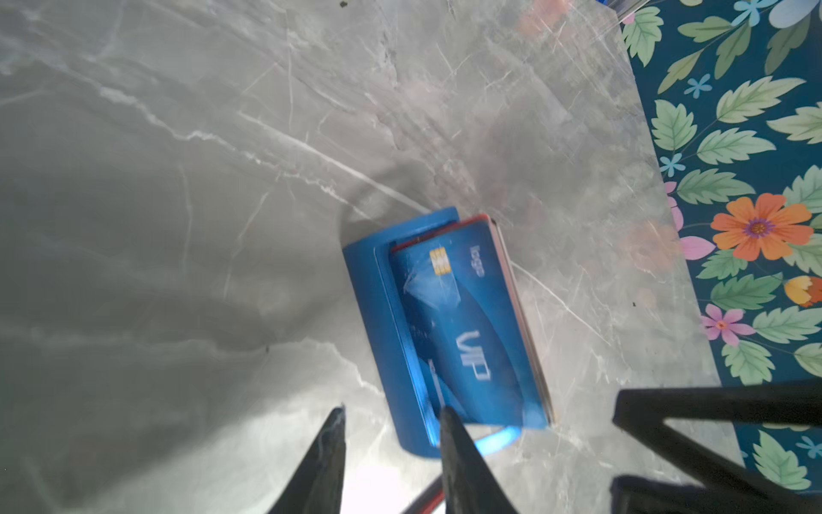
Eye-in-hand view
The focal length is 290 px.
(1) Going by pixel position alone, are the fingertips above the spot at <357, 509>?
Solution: yes
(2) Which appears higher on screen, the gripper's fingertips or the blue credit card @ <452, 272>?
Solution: the blue credit card @ <452, 272>
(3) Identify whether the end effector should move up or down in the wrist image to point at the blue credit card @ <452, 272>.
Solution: up
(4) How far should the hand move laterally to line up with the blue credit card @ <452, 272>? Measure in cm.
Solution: 2 right
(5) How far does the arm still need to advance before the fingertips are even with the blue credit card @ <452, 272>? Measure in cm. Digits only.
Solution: 5
